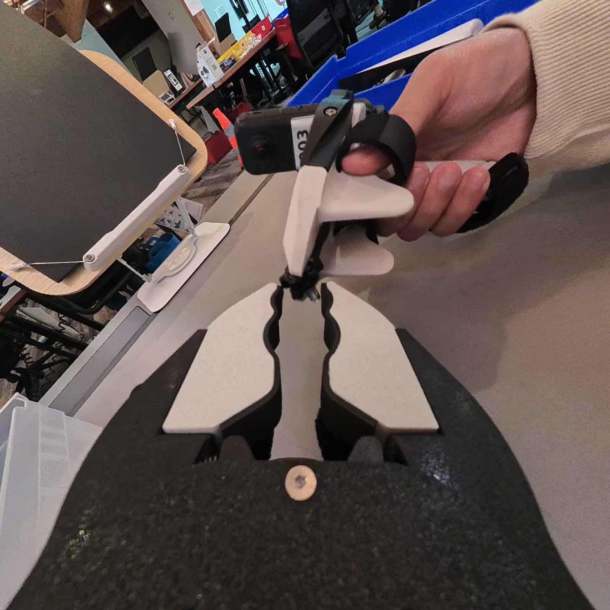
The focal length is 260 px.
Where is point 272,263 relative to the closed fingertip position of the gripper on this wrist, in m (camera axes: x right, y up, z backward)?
(-0.045, 0.049, -0.223)

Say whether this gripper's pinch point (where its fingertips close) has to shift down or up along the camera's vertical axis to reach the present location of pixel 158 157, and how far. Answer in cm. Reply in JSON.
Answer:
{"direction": "up", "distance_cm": 22.1}

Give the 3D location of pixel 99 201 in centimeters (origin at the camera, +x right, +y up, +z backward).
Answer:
(-29.7, 14.9, -37.0)

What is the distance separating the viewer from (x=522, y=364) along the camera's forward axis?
15.9cm

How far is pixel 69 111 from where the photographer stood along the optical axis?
1.219 feet

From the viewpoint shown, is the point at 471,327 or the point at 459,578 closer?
the point at 459,578

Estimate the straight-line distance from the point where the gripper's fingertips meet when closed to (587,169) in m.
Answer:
0.263

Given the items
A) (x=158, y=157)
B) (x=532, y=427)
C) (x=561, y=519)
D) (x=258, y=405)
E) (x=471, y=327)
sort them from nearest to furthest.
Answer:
(x=258, y=405) → (x=561, y=519) → (x=532, y=427) → (x=471, y=327) → (x=158, y=157)

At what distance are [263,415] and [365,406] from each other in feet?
0.090

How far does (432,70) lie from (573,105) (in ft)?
0.278

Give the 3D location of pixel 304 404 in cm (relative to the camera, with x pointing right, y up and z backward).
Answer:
(0.0, -8.5, -21.8)

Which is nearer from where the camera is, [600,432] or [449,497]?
[449,497]

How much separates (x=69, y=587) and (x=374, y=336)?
0.278ft

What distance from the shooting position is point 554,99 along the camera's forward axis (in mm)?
142

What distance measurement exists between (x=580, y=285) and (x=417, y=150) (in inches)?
5.47

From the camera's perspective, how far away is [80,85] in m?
0.379

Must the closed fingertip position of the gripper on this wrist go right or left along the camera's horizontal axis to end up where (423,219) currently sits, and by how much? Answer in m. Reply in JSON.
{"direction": "right", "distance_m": 0.075}

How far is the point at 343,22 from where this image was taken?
2543 mm

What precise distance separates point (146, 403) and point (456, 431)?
0.079m

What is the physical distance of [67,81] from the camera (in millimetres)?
376

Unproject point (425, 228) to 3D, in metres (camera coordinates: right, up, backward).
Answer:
(0.079, 0.050, -0.166)

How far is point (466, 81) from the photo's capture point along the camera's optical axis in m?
0.134

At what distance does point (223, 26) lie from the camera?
141.75 inches

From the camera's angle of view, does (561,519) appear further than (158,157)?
No

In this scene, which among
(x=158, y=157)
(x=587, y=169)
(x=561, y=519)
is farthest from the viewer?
(x=158, y=157)

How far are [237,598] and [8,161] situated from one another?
1.799 ft

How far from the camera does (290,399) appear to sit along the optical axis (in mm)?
228
